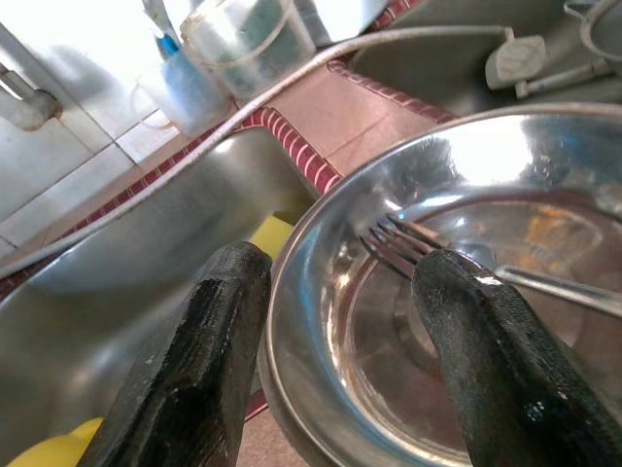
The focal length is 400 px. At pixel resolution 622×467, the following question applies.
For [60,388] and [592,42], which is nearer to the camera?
[592,42]

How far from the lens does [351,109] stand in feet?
0.942

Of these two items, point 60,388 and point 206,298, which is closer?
point 206,298

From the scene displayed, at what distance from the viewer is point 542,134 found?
152 millimetres

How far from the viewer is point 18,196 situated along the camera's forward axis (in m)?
0.462

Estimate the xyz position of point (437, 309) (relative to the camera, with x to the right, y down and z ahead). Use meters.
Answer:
(0.030, 0.019, 0.093)

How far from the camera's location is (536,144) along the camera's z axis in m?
0.155

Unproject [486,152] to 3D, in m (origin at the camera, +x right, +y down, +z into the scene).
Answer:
(0.074, -0.034, 0.168)

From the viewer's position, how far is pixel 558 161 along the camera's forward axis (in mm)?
151

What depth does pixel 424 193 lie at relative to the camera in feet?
0.606

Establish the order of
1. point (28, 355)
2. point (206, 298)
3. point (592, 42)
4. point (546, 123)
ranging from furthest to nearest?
1. point (28, 355)
2. point (592, 42)
3. point (546, 123)
4. point (206, 298)

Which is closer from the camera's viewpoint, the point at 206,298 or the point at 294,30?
the point at 206,298

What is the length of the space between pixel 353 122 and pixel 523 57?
11.21 inches

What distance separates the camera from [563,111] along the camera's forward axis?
14.5cm

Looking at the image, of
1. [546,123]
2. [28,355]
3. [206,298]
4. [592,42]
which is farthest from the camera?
[28,355]

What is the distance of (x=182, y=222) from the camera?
44.2 cm

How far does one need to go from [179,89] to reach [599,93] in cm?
42.0

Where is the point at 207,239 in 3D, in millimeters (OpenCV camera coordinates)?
(-126, 9, 463)

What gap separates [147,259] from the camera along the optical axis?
451 millimetres

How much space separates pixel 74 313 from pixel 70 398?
3.73 inches

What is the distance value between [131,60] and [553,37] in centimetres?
46.9

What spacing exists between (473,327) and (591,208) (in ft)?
0.338

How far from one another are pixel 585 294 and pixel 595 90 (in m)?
0.365
